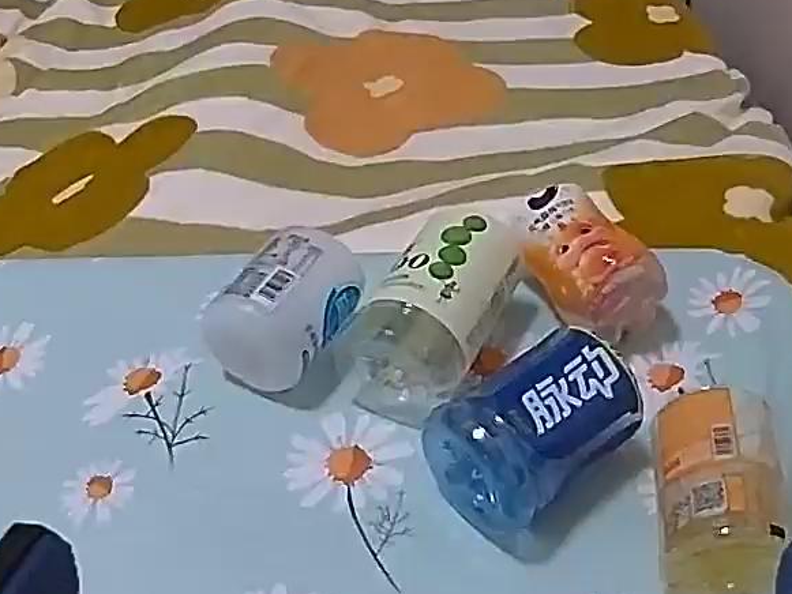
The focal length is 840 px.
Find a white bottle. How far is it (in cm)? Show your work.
Position in the image: (299, 289)
Opposite edges: (226, 370), (344, 247)
Size in the image = √((344 − 226)² + (370 − 247)²) = 170 px
Real size ≈ 9.0 cm
Distance = focal length × real size / size in the image = 840 × 9.0 / 170 = 44.5 cm
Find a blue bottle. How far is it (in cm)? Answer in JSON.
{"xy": [503, 450], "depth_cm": 34.2}
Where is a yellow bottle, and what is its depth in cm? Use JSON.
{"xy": [716, 438], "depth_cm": 33.9}
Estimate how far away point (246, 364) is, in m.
0.428
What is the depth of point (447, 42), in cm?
110.1
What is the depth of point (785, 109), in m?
1.153
